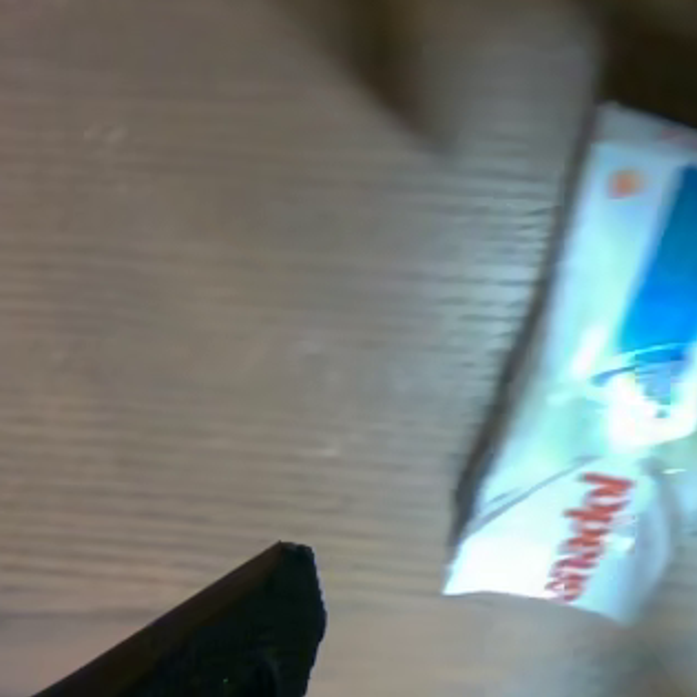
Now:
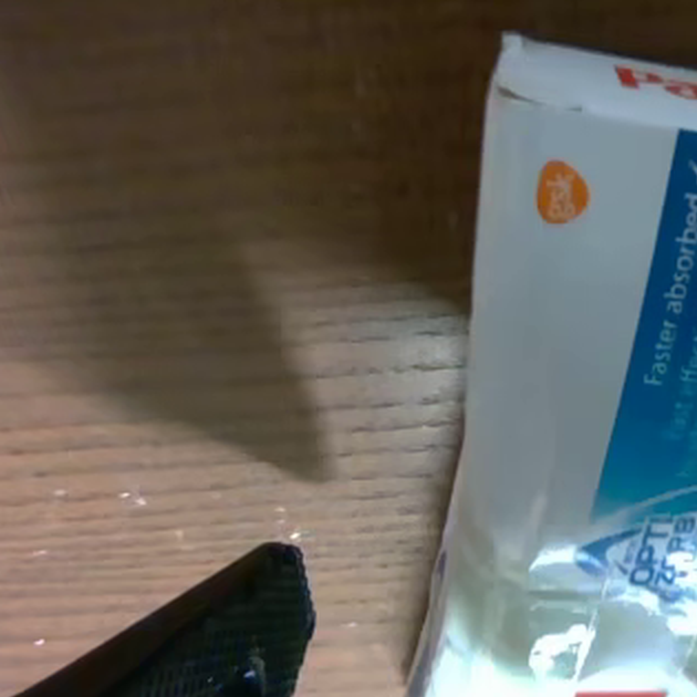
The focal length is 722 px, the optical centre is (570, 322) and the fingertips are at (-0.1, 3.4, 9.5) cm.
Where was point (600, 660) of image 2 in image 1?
[599, 451]
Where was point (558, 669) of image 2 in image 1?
[575, 453]
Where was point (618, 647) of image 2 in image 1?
[610, 444]
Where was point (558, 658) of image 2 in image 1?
[576, 445]
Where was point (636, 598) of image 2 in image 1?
[627, 416]
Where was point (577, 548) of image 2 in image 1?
[599, 379]
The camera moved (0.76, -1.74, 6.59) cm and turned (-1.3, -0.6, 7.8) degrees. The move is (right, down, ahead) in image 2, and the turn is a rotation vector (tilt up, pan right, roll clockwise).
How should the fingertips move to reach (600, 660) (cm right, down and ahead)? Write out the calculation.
Same point in image 1: (599, 451)
Lens distortion: small
Corrected for the turn = (599, 451) rotated by (1.3, 0.6, -7.8) degrees = (623, 429)
Shift in y = 429 − 660 = -231 px
Pixels from centre = 429 − 322 = 107 px
Depth = (focal length × move down − pixels from centre × move ahead) / shift = (722 × (-1.74) − 107 × 6.59) / (-231) = (-1256.28 − 705.13) / (-231) = -1961.41 / (-231) = 8.5 cm
Right of the camera = (x − centre x) × depth / focal length = (600 − 570) × 8.5 / 722 = 0.4 cm
Down from the camera = (y − centre y) × depth / focal length = (660 − 322) × 8.5 / 722 = 4.0 cm
Offset = (right, down, depth) − fingertips = (0.4, 4.0, 8.5) − (-0.1, 3.4, 9.5) = (0.5, 0.6, -1.0) cm
Between the fingers? yes
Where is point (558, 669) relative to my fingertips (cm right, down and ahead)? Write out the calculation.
Same point in image 1: (575, 453)
Lens distortion: small
Corrected for the turn = (575, 453) rotated by (1.3, 0.6, -7.8) degrees = (599, 434)
Shift in y = 434 − 669 = -235 px
Pixels from centre = 434 − 322 = 112 px
Depth = (focal length × move down − pixels from centre × move ahead) / shift = (722 × (-1.74) − 112 × 6.59) / (-235) = (-1256.28 − 738.08) / (-235) = -1994.36 / (-235) = 8.5 cm
Right of the camera = (x − centre x) × depth / focal length = (558 − 570) × 8.5 / 722 = -0.1 cm
Down from the camera = (y − centre y) × depth / focal length = (669 − 322) × 8.5 / 722 = 4.1 cm
Offset = (right, down, depth) − fingertips = (-0.1, 4.1, 8.5) − (-0.1, 3.4, 9.5) = (0.0, 0.7, -1.0) cm
Between the fingers? yes
